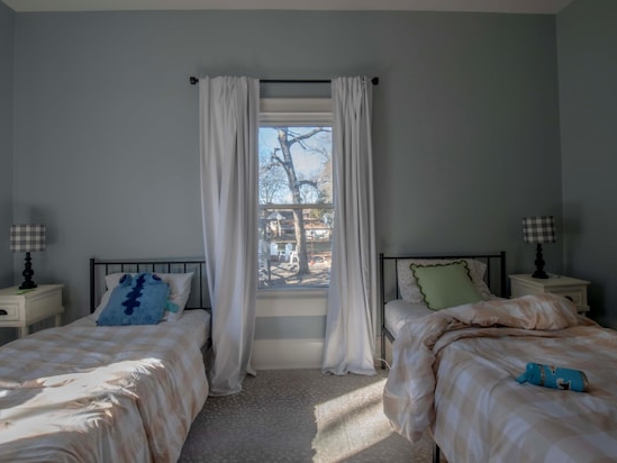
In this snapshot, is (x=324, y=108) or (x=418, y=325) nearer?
(x=418, y=325)

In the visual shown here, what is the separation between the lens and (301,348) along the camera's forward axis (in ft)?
9.25

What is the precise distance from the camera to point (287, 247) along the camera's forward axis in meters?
2.91

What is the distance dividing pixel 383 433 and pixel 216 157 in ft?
7.71

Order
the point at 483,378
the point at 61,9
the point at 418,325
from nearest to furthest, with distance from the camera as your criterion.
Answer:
the point at 483,378 → the point at 418,325 → the point at 61,9

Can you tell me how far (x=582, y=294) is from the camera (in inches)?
103

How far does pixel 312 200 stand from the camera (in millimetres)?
2922

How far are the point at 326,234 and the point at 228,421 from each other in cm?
166

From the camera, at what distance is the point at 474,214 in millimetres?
2989

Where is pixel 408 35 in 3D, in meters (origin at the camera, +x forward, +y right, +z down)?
(2.92, 0.91, -1.80)

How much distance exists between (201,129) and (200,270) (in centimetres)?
123

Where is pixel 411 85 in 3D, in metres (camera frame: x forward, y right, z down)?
(2.93, 0.94, -1.34)

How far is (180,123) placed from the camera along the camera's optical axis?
276 cm

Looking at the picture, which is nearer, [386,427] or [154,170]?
[386,427]

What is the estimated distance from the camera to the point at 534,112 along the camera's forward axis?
10.00 feet

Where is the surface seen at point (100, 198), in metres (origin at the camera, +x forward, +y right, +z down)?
(2.72, -1.88, -0.30)

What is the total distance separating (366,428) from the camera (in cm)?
199

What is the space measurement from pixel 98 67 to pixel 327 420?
3.44m

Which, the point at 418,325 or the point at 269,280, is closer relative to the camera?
the point at 418,325

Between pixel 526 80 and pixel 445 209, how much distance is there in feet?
4.72

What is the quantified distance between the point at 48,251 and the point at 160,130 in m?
1.47

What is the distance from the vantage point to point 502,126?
3.01m

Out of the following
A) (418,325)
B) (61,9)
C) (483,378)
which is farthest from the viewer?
(61,9)
